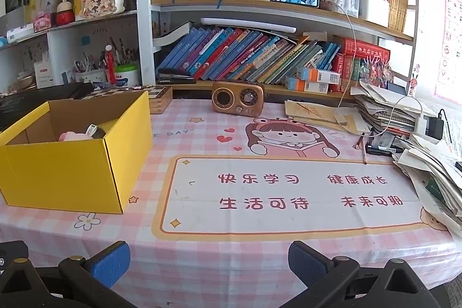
(1) Judging sizes from this photo as if everything were the same distance away, would you underestimate or overestimate the size of the white tag near column 93, row 130 relative to the brown retro radio?
Solution: overestimate
(2) Suppose the camera faces due south. Is the brown retro radio on the east or west side of the white tag near column 93, row 130?
Solution: west
(3) If the photo were rotated a quarter turn clockwise, would the white tag near column 93, row 130 end up nearer the top or bottom?
Solution: top
